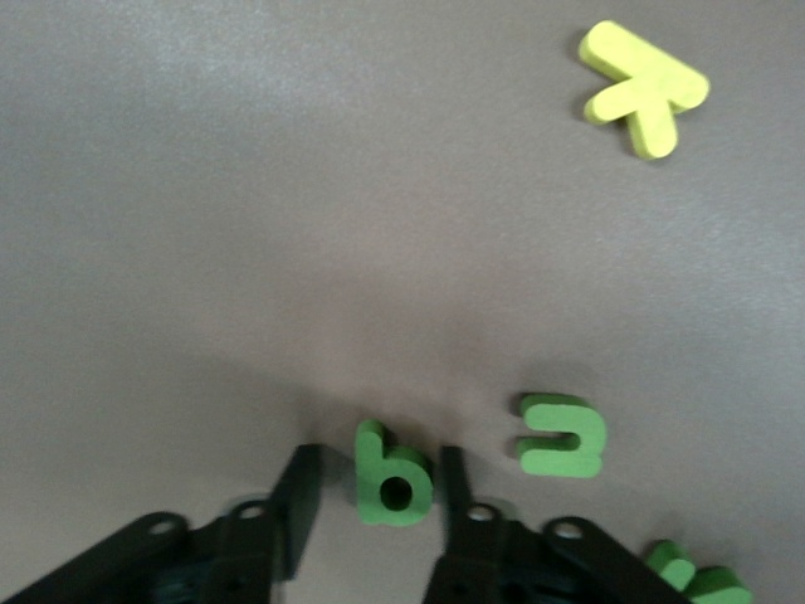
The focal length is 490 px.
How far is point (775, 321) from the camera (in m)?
0.140
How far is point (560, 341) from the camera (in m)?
0.145
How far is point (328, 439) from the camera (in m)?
0.156
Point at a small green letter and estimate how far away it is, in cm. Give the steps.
Location: (395, 485)
Edge pixels: (356, 473), (429, 473)
Span in the image = 429 - 356 = 73 px
Physical span ≈ 2.2 cm
Depth = focal length * physical span / span in the image = 490 * 2.2 / 73 = 14.8 cm
